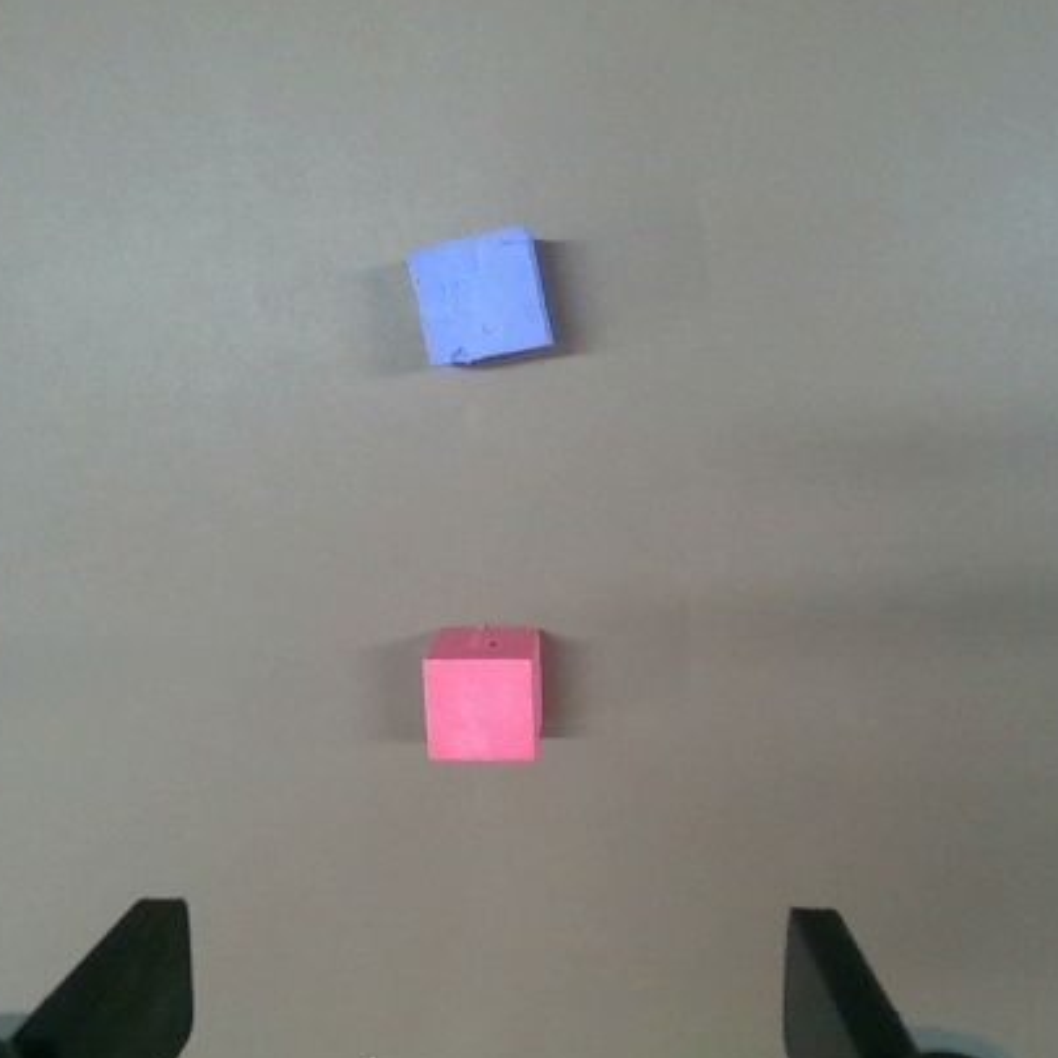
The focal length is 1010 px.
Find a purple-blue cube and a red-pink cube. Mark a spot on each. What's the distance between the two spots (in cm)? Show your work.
Purple-blue cube: pixel (478, 285), depth ≈ 50.4 cm
Red-pink cube: pixel (483, 697), depth ≈ 55.5 cm
Difference in the image plane ≈ 21.1 cm
Depth difference = 55.5 - 50.4 = 5.1 cm
Total distance = sqrt(difference in the image plane^2 + depth difference^2) = sqrt(21.1^2 + 5.1^2) = 21.7 cm
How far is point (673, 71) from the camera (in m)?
0.529
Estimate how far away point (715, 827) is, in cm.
62.6
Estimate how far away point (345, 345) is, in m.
0.571
